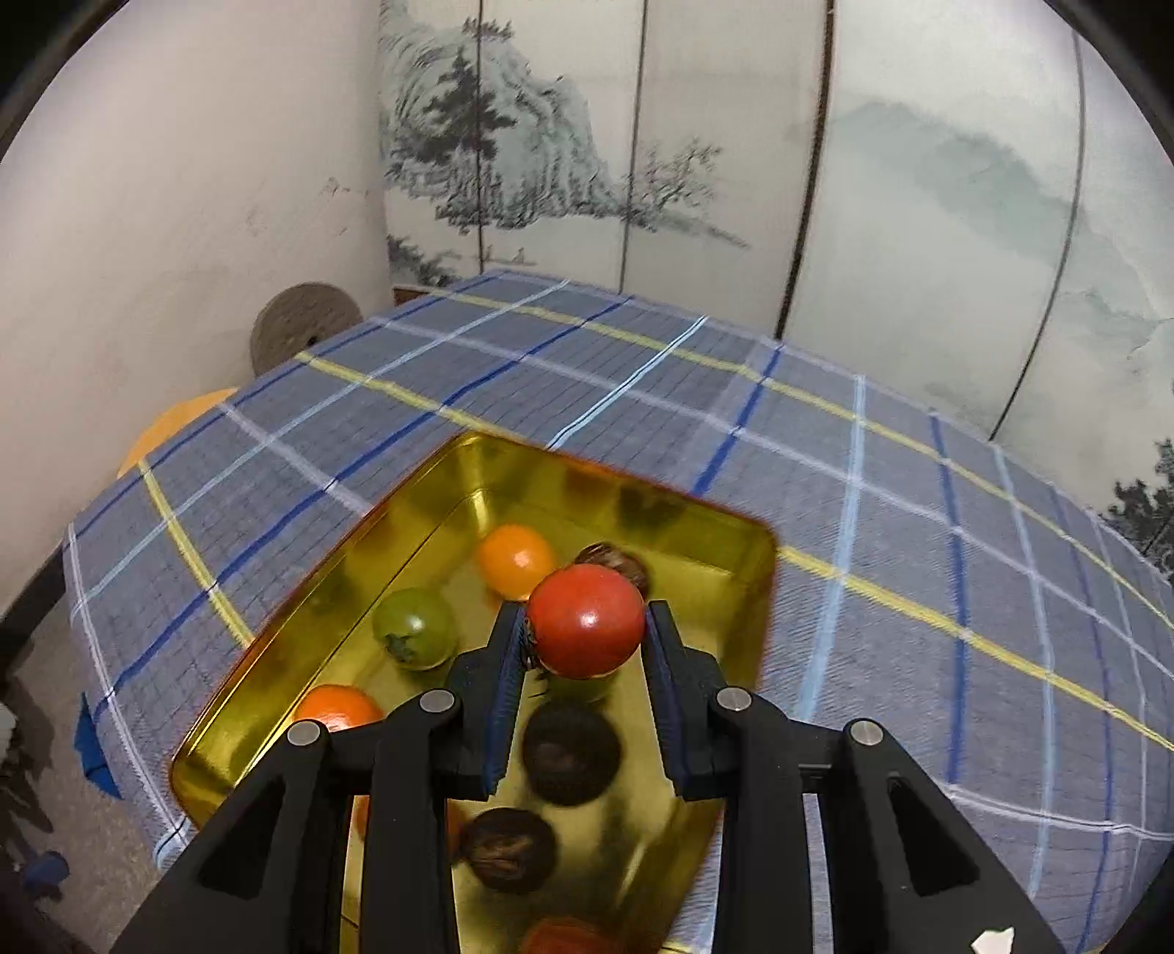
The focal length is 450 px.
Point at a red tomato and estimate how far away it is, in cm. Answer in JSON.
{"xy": [585, 622], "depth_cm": 10.5}
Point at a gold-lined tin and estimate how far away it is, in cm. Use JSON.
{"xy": [705, 525], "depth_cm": 22.5}
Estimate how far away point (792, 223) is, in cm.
65.5
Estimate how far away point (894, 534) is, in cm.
27.0
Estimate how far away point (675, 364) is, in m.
0.43
